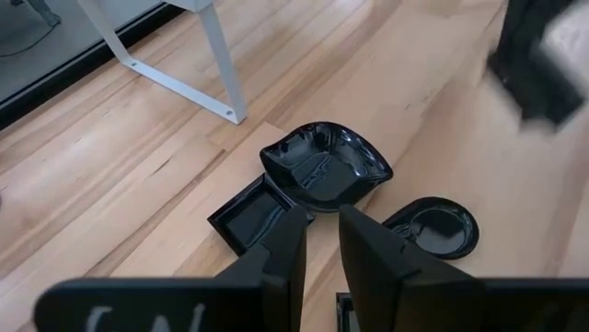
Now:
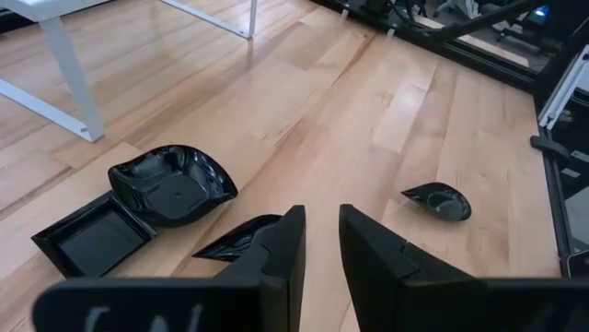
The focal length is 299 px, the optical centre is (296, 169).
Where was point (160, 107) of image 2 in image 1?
[293, 82]
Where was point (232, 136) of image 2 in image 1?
[372, 107]
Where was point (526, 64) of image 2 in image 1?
out of view
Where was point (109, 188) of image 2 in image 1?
[263, 170]
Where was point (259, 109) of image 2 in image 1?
[397, 72]
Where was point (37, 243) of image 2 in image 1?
[212, 223]
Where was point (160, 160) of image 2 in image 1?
[306, 140]
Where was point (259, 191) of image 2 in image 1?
[412, 169]
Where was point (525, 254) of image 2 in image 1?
out of view
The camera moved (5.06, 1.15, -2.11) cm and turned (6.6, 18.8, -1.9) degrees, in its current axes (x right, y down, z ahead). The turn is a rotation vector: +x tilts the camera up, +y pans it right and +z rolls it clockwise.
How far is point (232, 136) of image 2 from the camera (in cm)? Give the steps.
In image 1: (372, 107)
Lens distortion: small
Without the rotation = (372, 107) rotated by (-6.6, -18.8, 1.9) degrees = (273, 145)
Parallax in x = 273 - 232 = 41 px
Pixels from centre = 273 - 296 = -23 px
Depth = (focal length × move right - pixels from centre × move ahead) / parallax = (299 × 5.06 - (-23) × (-2.11)) / 41 = (1512.94 - 48.53) / 41 = 1464.41 / 41 = 35.7 cm
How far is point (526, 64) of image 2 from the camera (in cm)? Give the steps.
In image 1: out of view, so can't triangulate
Depth ≈ 65.9 cm
